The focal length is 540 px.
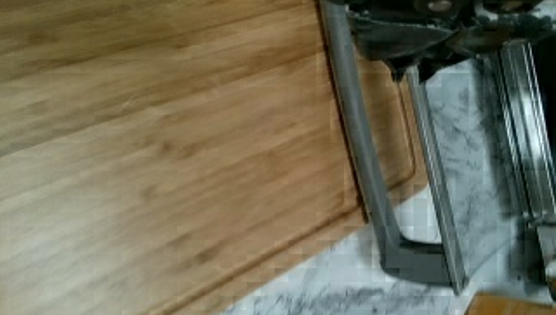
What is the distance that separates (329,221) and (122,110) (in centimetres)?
16.4

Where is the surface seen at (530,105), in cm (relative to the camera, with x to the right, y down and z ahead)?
(23.1, -4.8, 47.7)

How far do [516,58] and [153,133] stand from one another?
0.333m

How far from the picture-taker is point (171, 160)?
0.340m

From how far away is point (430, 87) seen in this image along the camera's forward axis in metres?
0.482

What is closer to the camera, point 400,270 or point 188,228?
point 188,228

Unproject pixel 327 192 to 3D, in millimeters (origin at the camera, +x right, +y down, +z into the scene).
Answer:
(36, 26, 393)

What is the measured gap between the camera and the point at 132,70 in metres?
0.332

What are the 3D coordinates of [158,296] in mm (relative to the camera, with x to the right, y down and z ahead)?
(-72, 84, 331)

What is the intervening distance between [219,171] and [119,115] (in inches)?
2.80

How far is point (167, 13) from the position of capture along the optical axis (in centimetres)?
34.5

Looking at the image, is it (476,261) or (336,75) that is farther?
(476,261)

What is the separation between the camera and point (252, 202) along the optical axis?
0.364 m

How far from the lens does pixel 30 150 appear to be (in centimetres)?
30.4

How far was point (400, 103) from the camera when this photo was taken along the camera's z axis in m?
0.434

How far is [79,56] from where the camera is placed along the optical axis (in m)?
0.319

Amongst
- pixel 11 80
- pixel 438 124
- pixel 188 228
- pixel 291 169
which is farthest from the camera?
pixel 438 124

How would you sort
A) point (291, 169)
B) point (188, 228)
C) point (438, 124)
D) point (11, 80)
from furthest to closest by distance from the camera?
point (438, 124) → point (291, 169) → point (188, 228) → point (11, 80)

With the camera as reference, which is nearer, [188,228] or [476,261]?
[188,228]

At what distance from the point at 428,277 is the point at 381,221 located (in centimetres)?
5.2

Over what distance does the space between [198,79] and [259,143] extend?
59 mm

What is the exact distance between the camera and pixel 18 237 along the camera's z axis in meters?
0.298

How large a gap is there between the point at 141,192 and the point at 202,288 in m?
0.072
